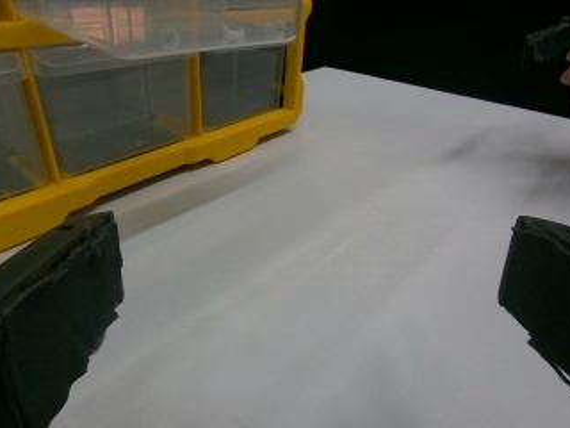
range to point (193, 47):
17.7 cm
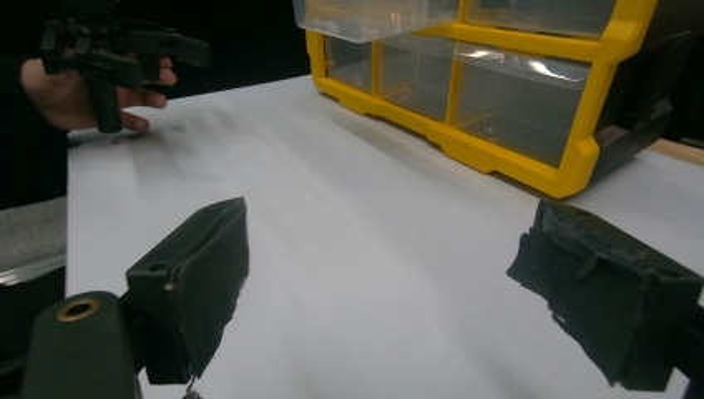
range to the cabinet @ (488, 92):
31.2 cm
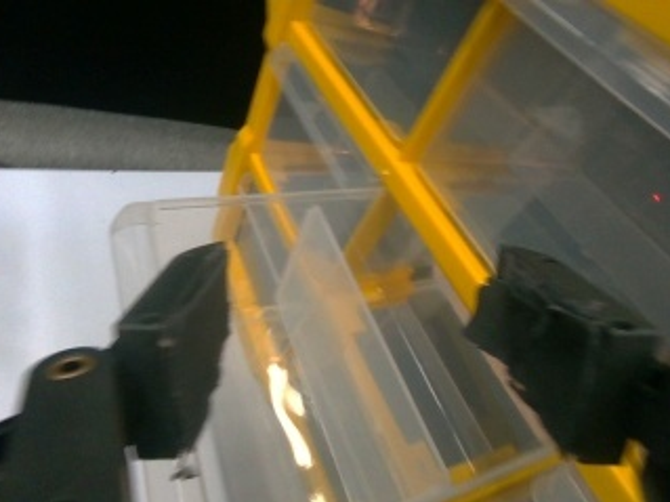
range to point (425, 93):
18.7 cm
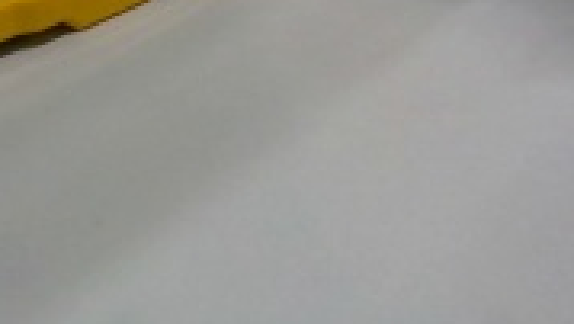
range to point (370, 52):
33.1 cm
